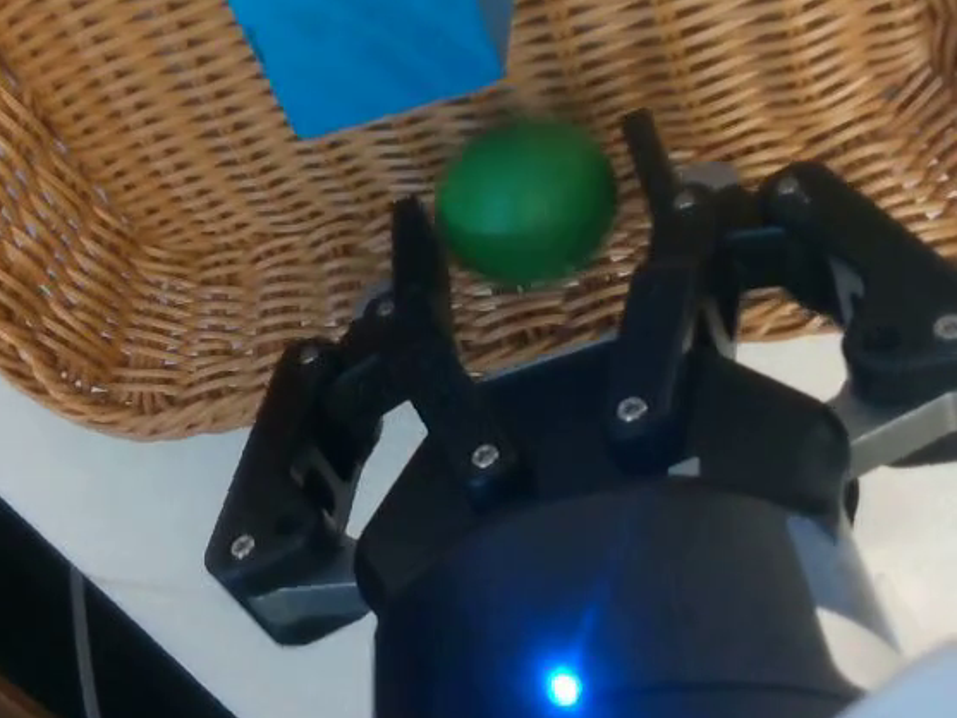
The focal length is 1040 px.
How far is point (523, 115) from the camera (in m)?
0.29
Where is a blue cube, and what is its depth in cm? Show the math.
Position in the image: (358, 9)
Opposite edges: (241, 25), (507, 25)
Apparent span = 507 − 241 = 266 px
Physical span ≈ 5.6 cm
Distance = focal length × physical span ÷ apparent span = 1040 × 5.6 ÷ 266 = 21.9 cm
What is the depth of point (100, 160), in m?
0.32
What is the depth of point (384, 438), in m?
0.44
